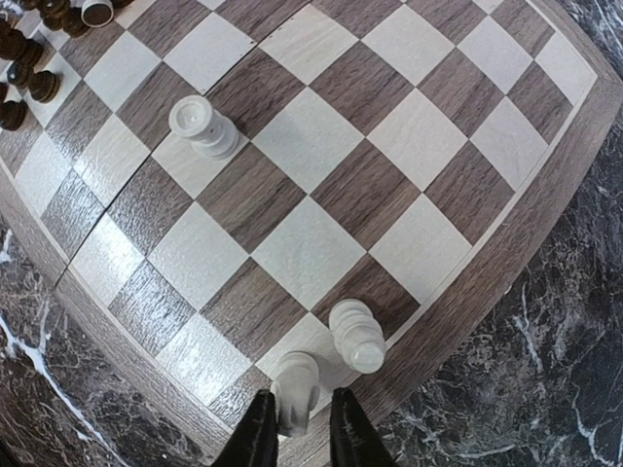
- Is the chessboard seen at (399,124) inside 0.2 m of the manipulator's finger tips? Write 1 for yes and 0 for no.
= 1
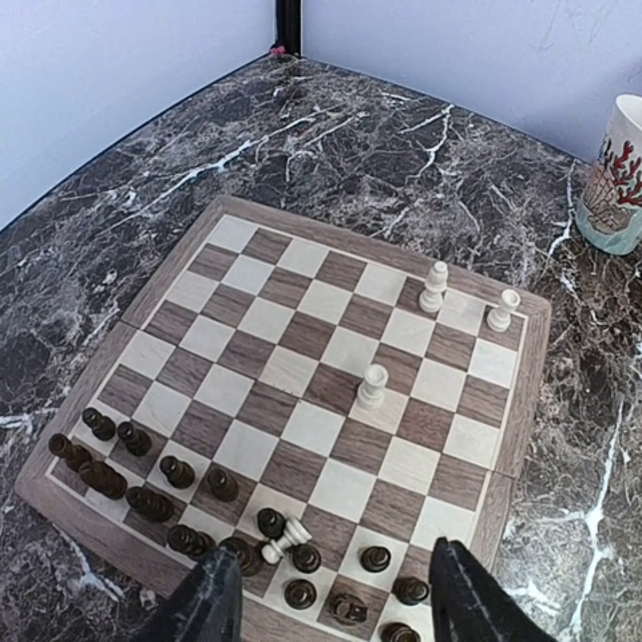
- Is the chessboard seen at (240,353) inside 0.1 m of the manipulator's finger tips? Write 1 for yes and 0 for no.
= 0
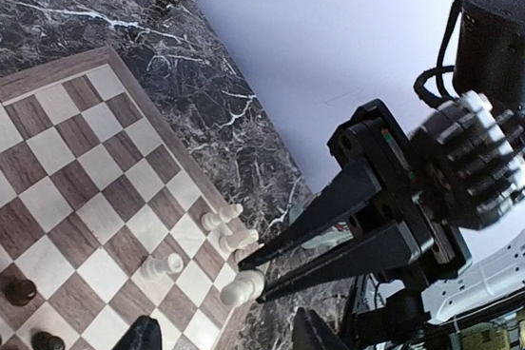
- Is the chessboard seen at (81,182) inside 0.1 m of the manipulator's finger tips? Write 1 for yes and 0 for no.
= 0
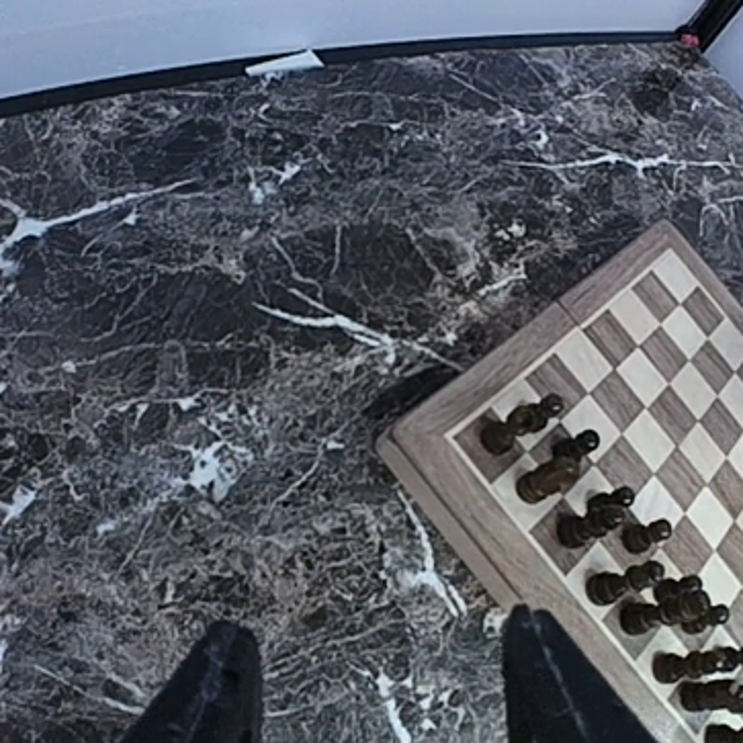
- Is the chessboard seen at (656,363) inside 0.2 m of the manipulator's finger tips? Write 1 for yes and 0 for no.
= 0
